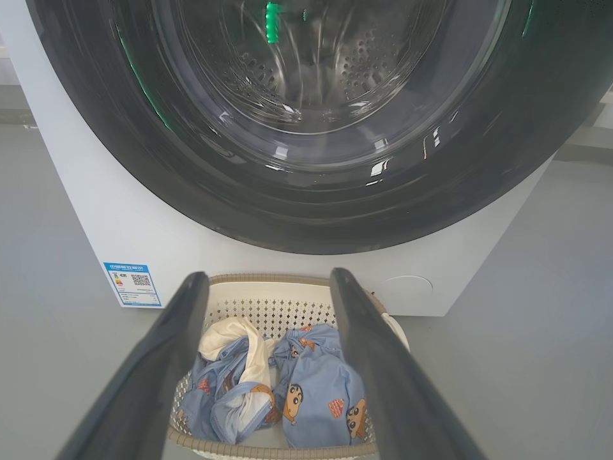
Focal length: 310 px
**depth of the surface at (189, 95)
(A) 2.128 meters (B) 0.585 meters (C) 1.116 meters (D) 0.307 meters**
(D) 0.307 meters

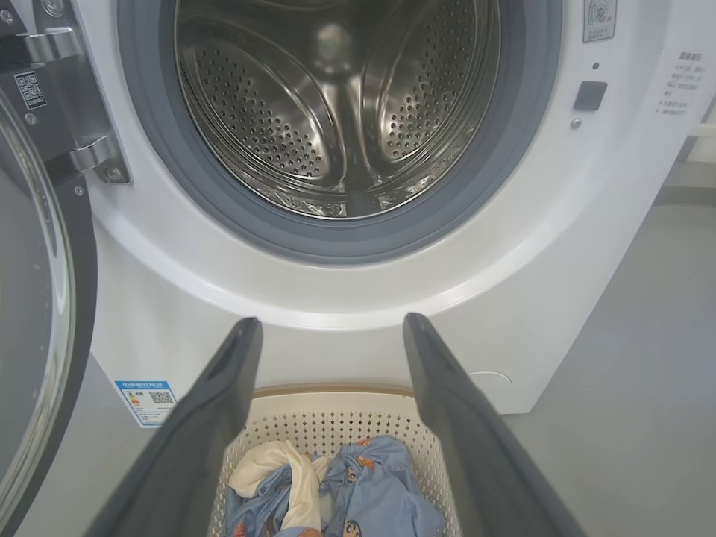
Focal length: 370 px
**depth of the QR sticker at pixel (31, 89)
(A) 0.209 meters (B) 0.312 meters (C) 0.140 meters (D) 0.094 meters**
(A) 0.209 meters

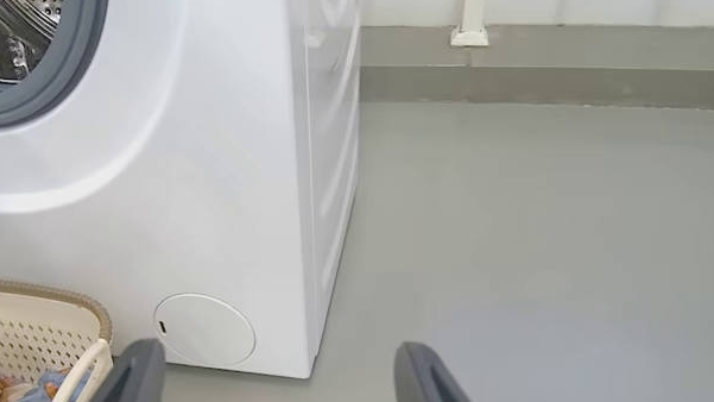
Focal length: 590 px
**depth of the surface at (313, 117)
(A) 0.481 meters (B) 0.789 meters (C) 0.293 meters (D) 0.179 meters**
(A) 0.481 meters

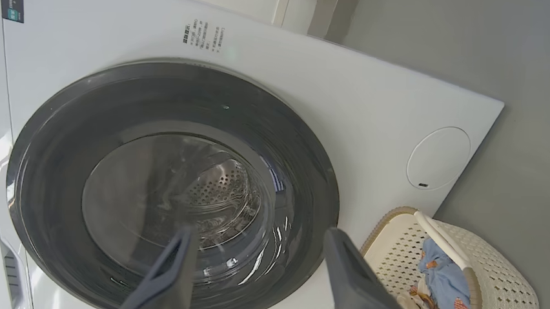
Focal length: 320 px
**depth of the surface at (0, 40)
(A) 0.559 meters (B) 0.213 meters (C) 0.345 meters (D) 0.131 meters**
(C) 0.345 meters

